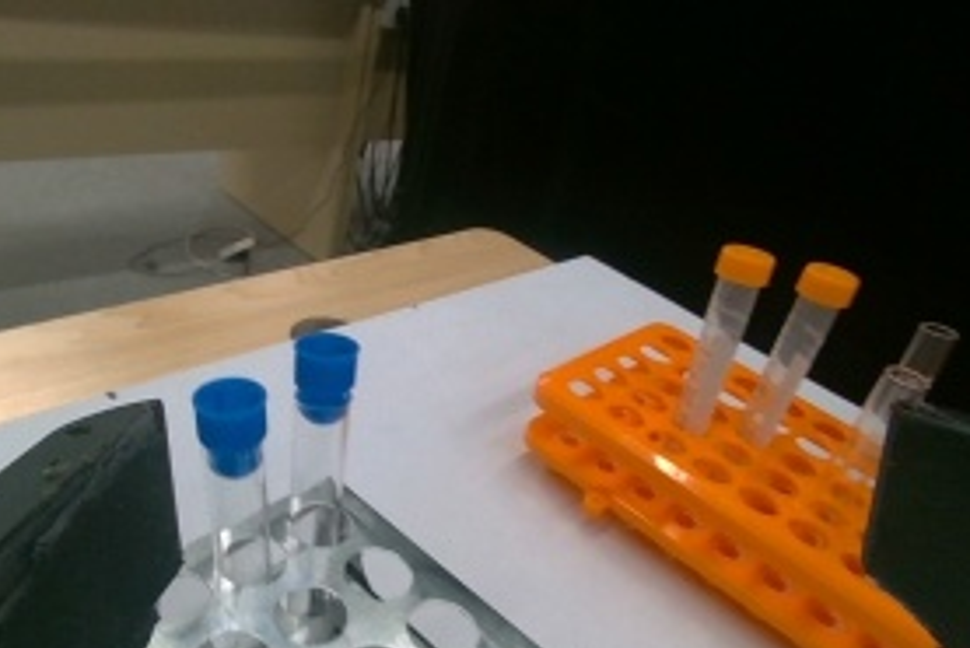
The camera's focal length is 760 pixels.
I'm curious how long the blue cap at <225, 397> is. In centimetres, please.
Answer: 2.3 cm
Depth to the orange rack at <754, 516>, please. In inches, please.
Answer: 11.9 in
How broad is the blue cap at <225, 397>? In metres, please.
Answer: 0.014 m
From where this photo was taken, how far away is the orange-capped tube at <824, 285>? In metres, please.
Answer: 0.305 m
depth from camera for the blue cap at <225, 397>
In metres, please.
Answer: 0.170 m
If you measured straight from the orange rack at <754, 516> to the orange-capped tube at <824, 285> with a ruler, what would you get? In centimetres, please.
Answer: 9.8 cm
